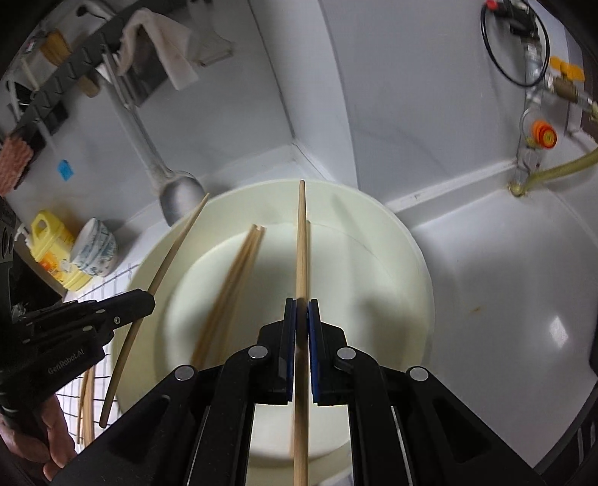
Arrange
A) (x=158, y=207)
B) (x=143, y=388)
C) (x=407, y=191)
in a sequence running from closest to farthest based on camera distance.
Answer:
(x=143, y=388) < (x=407, y=191) < (x=158, y=207)

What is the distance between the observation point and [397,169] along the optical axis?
21.7 centimetres

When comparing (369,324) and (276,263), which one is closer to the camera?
(369,324)

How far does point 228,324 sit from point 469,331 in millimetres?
236

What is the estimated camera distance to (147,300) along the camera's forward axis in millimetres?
144

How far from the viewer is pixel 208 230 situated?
0.922 ft

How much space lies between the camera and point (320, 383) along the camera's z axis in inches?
2.55

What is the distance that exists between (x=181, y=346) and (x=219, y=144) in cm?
35.7

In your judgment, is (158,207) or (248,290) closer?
(248,290)

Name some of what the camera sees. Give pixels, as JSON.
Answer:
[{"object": "yellow container", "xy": [49, 246]}]

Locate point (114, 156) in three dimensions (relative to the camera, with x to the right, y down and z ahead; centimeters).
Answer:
(-36.6, -17.7, 33.0)

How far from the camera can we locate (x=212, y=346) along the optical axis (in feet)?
0.653

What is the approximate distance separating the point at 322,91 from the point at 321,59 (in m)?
0.039

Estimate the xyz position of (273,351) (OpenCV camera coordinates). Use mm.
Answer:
(-10, 40, 79)

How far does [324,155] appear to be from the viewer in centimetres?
29.0

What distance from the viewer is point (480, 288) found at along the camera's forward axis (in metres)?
0.188

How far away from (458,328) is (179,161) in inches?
19.89

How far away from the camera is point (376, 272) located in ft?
0.688
